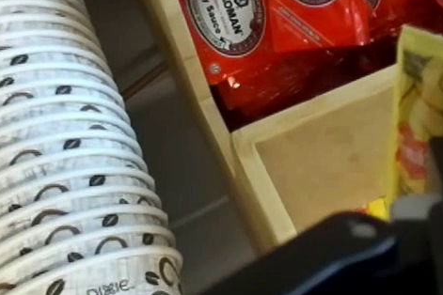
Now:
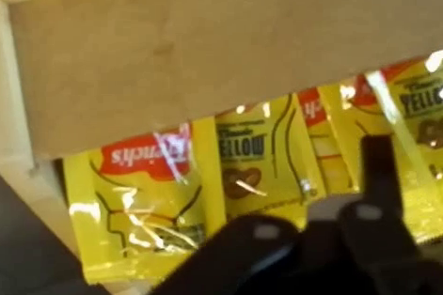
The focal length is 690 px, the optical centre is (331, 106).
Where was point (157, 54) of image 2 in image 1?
[352, 161]
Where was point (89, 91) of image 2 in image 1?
[318, 188]
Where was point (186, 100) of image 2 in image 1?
[377, 185]
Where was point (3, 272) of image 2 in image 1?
out of view
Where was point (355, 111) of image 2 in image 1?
out of view
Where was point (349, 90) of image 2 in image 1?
out of view
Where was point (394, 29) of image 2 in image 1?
out of view
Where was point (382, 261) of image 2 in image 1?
on the gripper
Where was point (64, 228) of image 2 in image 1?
hidden
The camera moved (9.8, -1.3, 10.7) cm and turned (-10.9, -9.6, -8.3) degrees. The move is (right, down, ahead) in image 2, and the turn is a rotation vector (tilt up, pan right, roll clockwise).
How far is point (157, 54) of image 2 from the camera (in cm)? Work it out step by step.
Match in image 1: (352, 161)
Lens distortion: small
With the camera's turn undone = (352, 161) rotated by (10.9, 9.6, 8.3) degrees = (471, 40)
Disparity in x = 471 - 157 = 314 px
Pixels from centre = 471 - 331 = 140 px
Depth = (focal length * move right - pixels from centre * move ahead) / disparity = (690 * 9.8 - 140 * 10.7) / 314 = (6762 - 1498) / 314 = 5264 / 314 = 16.8 cm
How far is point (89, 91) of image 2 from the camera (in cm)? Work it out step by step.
Match in image 1: (318, 188)
Lens distortion: small
With the camera's turn undone = (318, 188) rotated by (10.9, 9.6, 8.3) degrees = (432, 62)
Disparity in x = 432 - 89 = 343 px
Pixels from centre = 432 - 331 = 101 px
Depth = (focal length * move right - pixels from centre * move ahead) / disparity = (690 * 9.8 - 101 * 10.7) / 343 = (6762 - 1080.7) / 343 = 5681.3 / 343 = 16.6 cm
